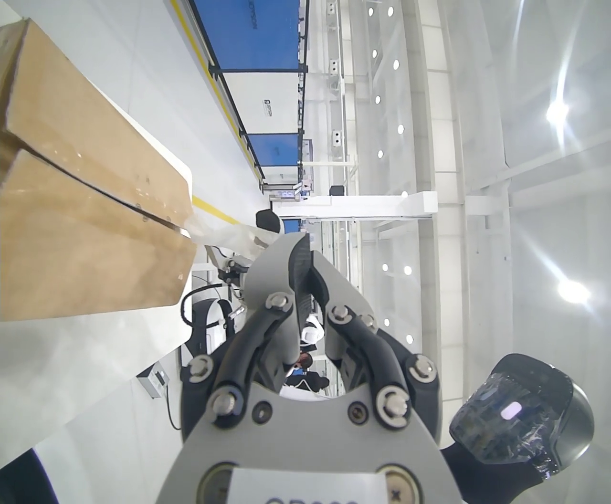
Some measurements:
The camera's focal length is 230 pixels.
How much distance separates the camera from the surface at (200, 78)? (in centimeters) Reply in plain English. Seen from the camera, the surface at (200, 78) lies at a depth of 231.7 centimeters.
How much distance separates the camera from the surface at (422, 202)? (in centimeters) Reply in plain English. Seen from the camera, the surface at (422, 202) lies at a depth of 539.8 centimeters.
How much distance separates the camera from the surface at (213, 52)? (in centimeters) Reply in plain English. Seen from the camera, the surface at (213, 52) lies at a depth of 237.3 centimeters.
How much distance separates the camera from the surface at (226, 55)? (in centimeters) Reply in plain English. Seen from the camera, the surface at (226, 55) lies at a depth of 240.8 centimeters.
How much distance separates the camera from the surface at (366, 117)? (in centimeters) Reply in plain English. Seen from the camera, the surface at (366, 117) lies at a depth of 682.1 centimeters.
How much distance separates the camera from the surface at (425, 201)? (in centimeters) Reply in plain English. Seen from the camera, the surface at (425, 201) lies at a depth of 530.8 centimeters.
